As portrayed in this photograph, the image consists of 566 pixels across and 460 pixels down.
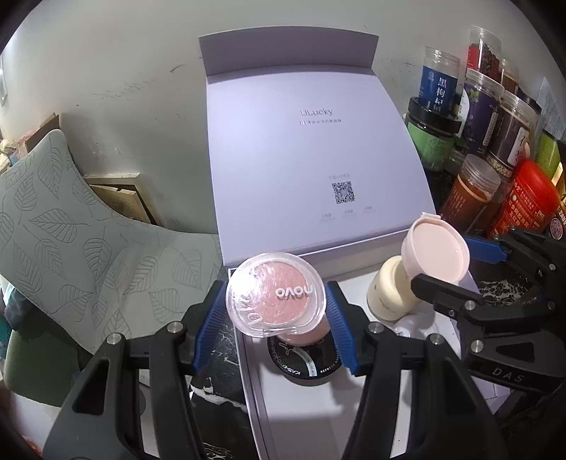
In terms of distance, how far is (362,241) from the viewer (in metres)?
0.185

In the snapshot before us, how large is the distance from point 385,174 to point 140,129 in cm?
55.1

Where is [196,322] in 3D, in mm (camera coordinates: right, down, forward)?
(-34, 40, 81)

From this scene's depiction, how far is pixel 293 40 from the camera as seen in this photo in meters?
0.185

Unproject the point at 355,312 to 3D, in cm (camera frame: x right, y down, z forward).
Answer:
(3.5, 3.9, 8.8)

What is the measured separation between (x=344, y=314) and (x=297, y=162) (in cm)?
14.1

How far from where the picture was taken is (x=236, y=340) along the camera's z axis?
0.134 metres

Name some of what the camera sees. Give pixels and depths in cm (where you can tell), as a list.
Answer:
- black round tin (304, 364): 14.0 cm
- cream jar (387, 294): 16.0 cm
- leaf-patterned grey cushion (71, 230)

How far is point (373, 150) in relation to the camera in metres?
0.197

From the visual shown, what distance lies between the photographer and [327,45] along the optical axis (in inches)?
7.63

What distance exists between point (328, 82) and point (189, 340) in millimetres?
275

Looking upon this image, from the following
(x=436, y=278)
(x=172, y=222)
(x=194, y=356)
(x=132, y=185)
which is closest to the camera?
(x=194, y=356)

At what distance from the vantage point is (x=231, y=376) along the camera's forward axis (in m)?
0.164

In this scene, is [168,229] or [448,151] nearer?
[448,151]

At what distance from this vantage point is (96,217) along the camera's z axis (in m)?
0.493

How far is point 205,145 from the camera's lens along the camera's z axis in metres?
0.444

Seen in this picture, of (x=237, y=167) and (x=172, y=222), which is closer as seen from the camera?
(x=237, y=167)

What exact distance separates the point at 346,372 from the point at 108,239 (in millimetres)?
684
